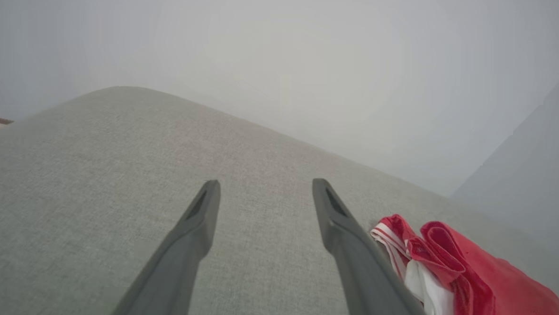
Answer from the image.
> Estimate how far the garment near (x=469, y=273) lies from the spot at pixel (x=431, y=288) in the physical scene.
~0.041m
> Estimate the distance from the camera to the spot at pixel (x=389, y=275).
~0.062m
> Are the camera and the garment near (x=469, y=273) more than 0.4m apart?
no
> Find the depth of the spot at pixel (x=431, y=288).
~0.216m
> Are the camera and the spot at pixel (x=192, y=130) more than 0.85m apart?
no
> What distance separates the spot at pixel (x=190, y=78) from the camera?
~0.629m
